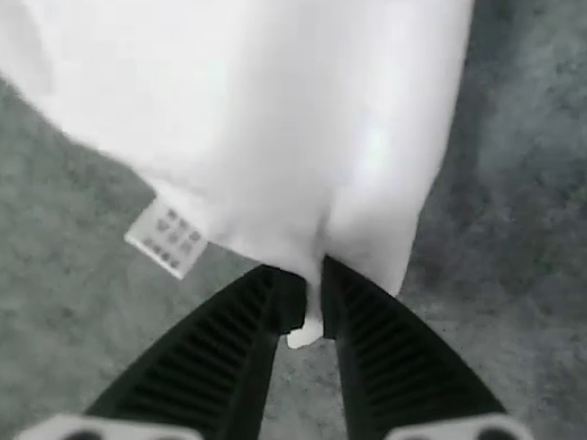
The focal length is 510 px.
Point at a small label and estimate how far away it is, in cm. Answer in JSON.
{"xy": [167, 238], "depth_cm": 13.0}
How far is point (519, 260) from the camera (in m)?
0.120
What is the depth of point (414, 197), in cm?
10.8
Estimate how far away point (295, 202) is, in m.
0.113
